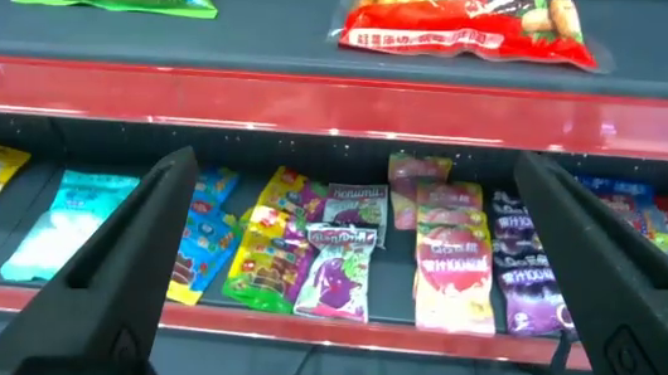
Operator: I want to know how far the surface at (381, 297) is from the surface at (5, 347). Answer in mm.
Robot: ~590 mm
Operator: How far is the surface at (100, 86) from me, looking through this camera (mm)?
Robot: ~295 mm
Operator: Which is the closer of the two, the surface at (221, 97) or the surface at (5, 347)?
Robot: the surface at (5, 347)
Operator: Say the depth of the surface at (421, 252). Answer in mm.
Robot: ~641 mm
